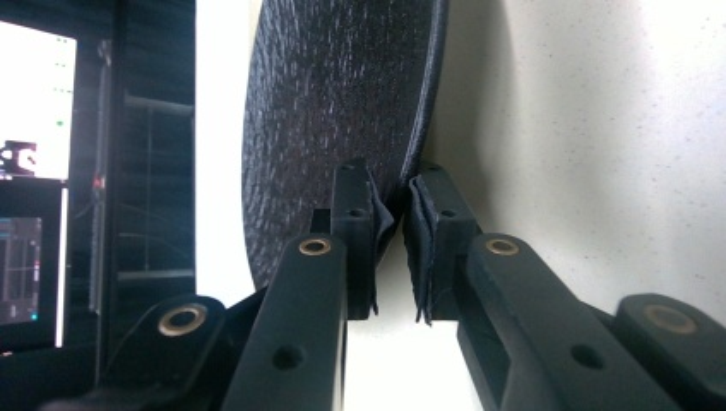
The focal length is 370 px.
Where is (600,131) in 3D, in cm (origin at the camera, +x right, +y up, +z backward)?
(6.0, 1.9, -9.3)

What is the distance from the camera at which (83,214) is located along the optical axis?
1550 millimetres

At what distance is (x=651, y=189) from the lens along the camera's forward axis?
84mm

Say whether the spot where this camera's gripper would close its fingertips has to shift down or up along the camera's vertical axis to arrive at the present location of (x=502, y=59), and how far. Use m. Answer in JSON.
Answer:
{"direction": "up", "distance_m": 0.053}

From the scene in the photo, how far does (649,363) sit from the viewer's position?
56mm

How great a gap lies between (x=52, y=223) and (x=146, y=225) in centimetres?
33.1

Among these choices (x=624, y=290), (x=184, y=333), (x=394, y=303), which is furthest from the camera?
(x=394, y=303)

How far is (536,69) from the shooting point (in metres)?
0.11

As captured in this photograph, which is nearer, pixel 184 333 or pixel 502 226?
pixel 184 333

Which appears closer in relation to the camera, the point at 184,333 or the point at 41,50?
the point at 184,333

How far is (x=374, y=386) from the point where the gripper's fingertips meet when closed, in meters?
0.09

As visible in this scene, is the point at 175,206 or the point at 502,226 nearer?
the point at 502,226

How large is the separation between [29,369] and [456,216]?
190.4 centimetres

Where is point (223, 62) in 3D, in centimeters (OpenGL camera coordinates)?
(-15.0, 15.5, -40.1)

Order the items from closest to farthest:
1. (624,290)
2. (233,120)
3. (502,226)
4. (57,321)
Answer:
(624,290) → (502,226) → (233,120) → (57,321)

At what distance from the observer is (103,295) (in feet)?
4.66

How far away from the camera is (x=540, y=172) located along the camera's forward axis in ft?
0.35

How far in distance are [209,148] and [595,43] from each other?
42.3 cm

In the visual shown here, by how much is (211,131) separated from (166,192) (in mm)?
1436

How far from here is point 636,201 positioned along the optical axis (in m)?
0.09

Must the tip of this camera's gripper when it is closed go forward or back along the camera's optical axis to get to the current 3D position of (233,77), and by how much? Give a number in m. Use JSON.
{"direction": "forward", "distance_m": 0.253}

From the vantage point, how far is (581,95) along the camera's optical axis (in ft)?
0.32

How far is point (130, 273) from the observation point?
1597 millimetres

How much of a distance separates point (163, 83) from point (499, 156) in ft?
6.00

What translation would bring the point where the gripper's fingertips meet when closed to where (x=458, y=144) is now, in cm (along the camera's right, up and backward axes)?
(2.3, 2.8, -1.8)

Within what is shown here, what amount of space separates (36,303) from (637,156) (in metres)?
1.91

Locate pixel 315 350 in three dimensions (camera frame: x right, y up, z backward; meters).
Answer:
(-0.007, -0.022, -0.055)
